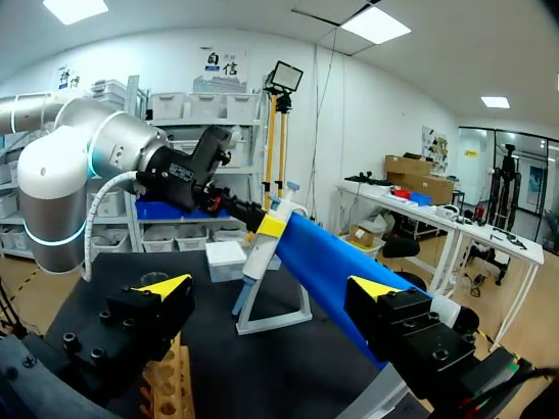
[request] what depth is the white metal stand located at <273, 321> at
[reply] Approximately 41.3 centimeters.
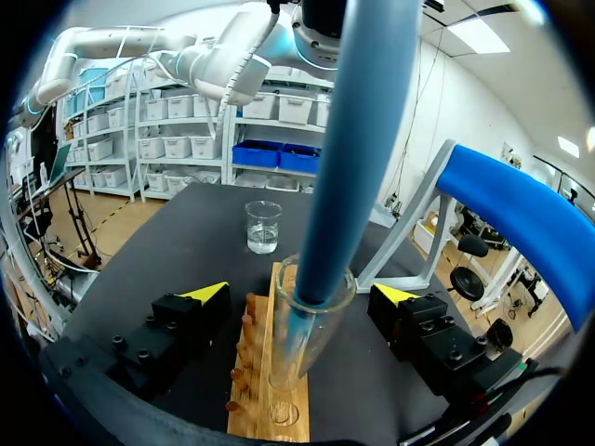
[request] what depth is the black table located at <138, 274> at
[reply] Approximately 24.1 centimeters.
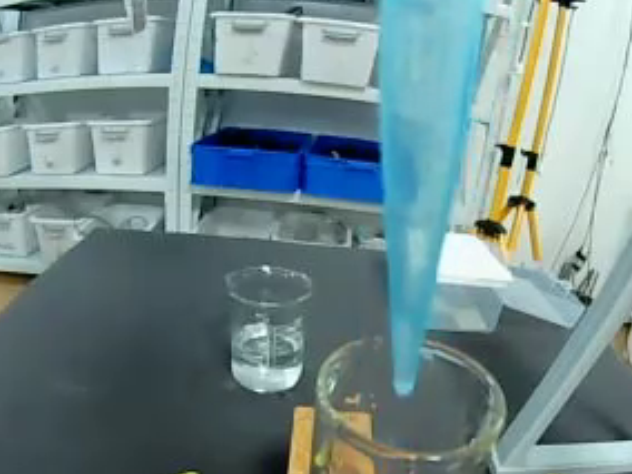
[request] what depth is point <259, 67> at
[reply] Approximately 162.1 centimeters.
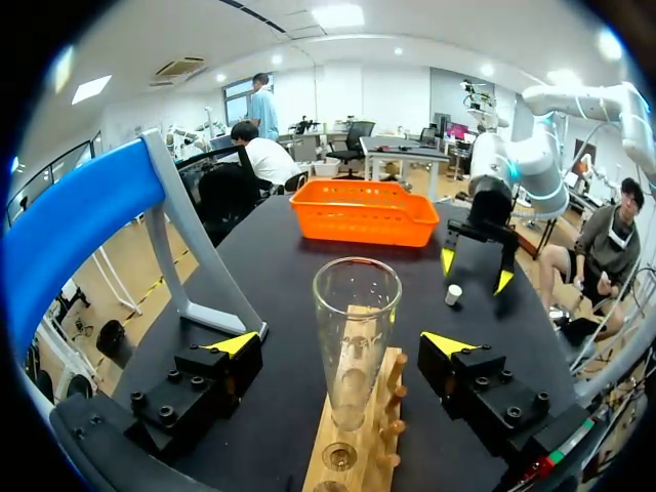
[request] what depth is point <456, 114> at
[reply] Approximately 375.9 centimeters.
